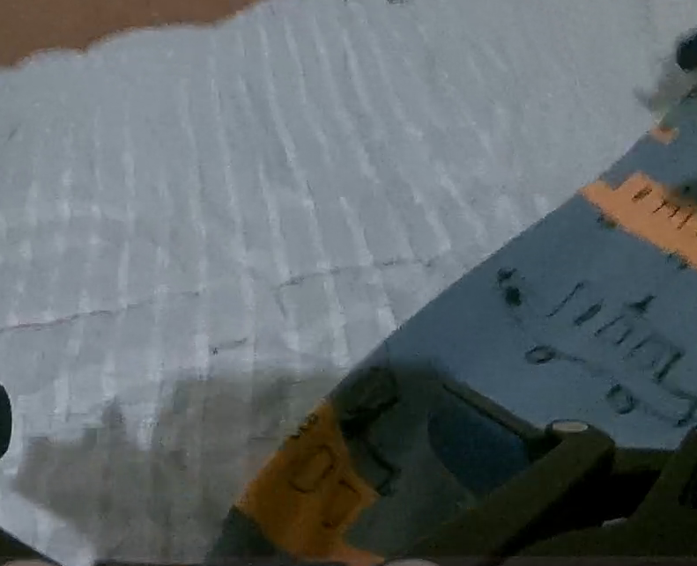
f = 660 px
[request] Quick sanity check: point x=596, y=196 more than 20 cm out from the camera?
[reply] Yes
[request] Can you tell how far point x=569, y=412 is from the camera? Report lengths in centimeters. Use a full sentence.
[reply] The z-distance from the camera to point x=569, y=412 is 21.9 cm.
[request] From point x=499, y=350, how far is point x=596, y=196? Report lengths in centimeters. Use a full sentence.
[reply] Point x=596, y=196 lies at a distance from point x=499, y=350 of about 11.0 cm.
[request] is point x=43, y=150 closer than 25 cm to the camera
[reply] No
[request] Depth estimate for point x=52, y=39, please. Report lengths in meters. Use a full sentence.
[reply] In this image, the depth of point x=52, y=39 is roughly 0.660 m.
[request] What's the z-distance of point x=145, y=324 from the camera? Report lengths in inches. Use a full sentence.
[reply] The camera is separated from point x=145, y=324 by 10.7 in.
